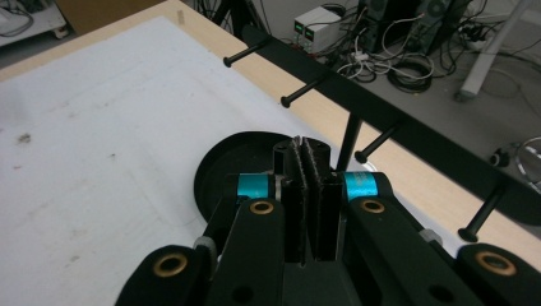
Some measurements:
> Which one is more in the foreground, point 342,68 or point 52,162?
point 52,162
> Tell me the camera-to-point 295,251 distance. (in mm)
86 mm
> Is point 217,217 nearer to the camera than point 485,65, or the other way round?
point 217,217
